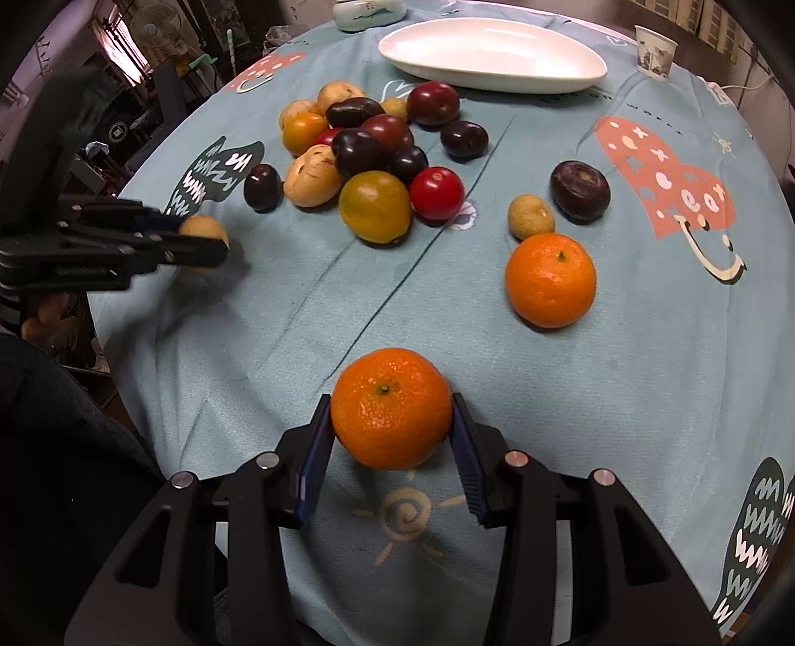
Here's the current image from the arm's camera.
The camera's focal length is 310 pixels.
> Told to pick the object farther left in the photo, which should the robot choose: the dark purple fruit seen at x=581, y=189 or the orange seen at x=390, y=400?
the orange
> If someone looked at this image through the back of the sheet, on which side of the dark purple fruit seen at x=581, y=189 would they see the orange seen at x=390, y=400, right or left?
right
> If a depth cutoff kept only the closer of the dark purple fruit seen at x=581, y=189 and the orange seen at x=390, y=400, would the dark purple fruit seen at x=581, y=189 be cut out?
yes
